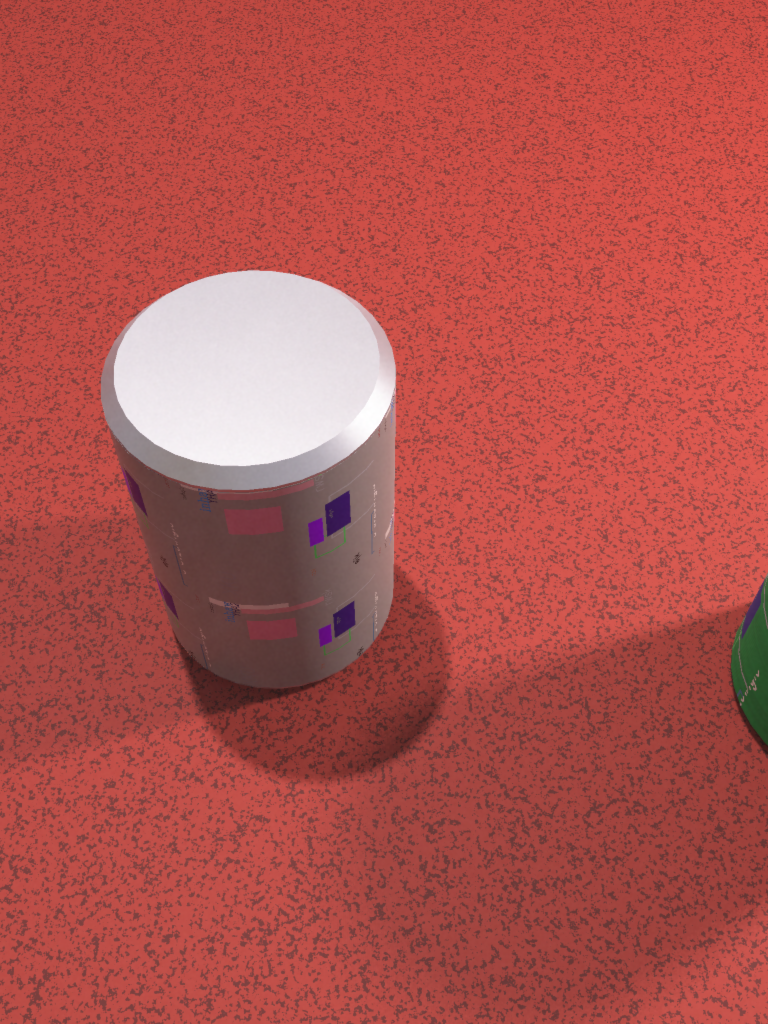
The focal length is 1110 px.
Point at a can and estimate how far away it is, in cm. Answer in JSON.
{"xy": [261, 470], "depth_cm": 25.7}
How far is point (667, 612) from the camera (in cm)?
36.1
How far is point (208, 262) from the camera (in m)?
0.458
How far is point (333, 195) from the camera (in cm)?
48.3
